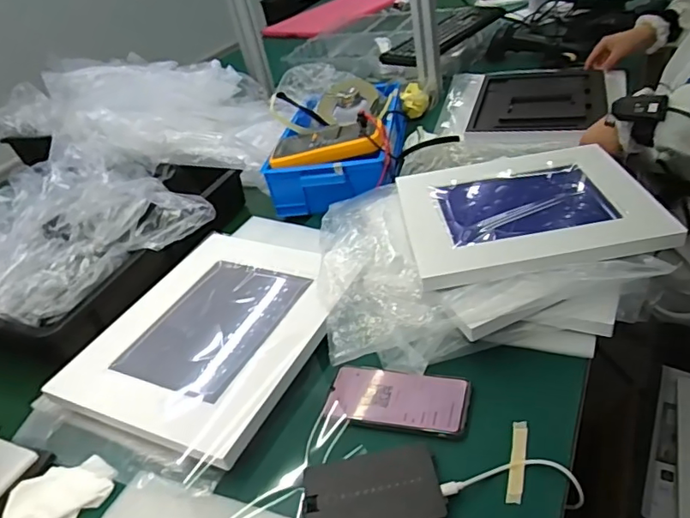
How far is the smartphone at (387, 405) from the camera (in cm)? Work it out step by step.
Opposite edges: (331, 388), (468, 410)
Actual span across the line of sight ~ 14.3 cm
Apparent span = sqrt((468 - 331)**2 + (410 - 388)**2) = 139 px
Focal length ~ 540 px
Distance from the camera = focal length * actual span / apparent span = 540 * 14.3 / 139 = 55.6 cm
